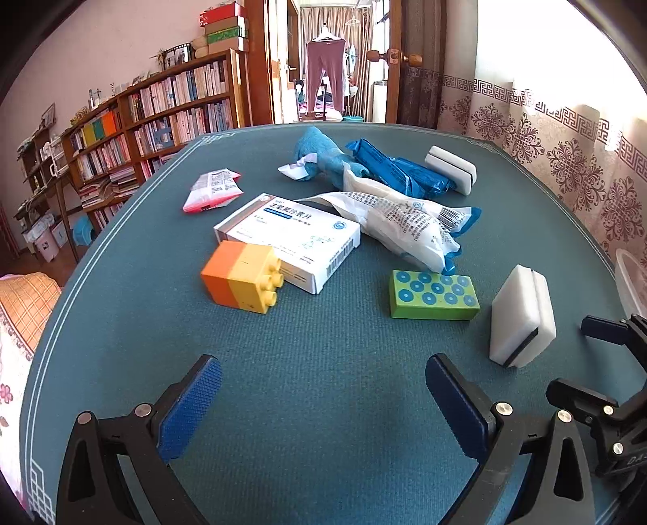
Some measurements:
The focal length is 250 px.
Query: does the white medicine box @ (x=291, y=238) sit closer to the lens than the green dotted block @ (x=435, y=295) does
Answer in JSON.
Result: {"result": false}
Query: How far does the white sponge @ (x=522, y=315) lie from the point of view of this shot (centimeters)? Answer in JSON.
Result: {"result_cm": 10.5}
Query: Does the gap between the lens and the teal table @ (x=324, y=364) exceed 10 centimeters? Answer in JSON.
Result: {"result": true}
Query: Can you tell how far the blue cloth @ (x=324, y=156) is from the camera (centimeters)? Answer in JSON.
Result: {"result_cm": 24.1}
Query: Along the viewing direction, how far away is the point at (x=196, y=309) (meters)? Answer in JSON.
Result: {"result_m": 0.156}
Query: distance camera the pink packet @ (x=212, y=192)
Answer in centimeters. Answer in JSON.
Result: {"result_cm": 22.4}
